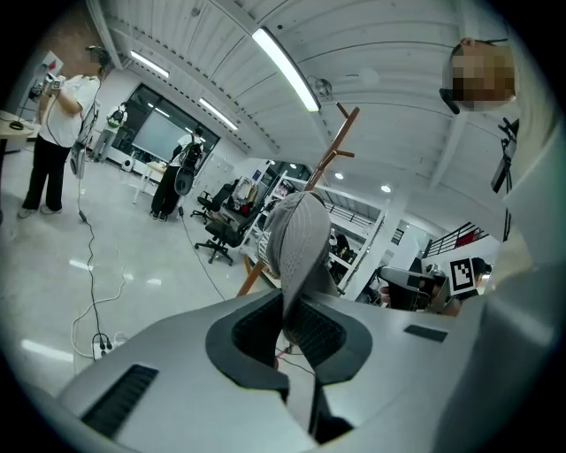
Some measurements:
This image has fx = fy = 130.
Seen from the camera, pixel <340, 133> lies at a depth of 0.48 metres.
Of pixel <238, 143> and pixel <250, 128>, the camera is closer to pixel <250, 128>.
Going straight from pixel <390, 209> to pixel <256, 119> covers 3.46 metres.
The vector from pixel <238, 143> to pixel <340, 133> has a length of 5.20 metres.
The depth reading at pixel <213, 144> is 4.17 metres.
